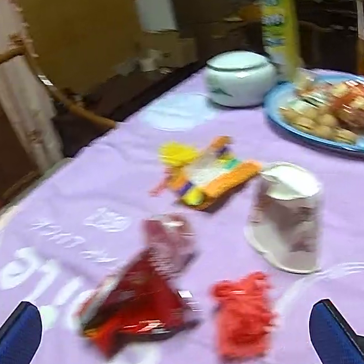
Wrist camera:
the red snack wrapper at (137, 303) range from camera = 25 centimetres
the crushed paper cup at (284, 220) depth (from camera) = 29 centimetres
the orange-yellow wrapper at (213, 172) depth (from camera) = 43 centimetres
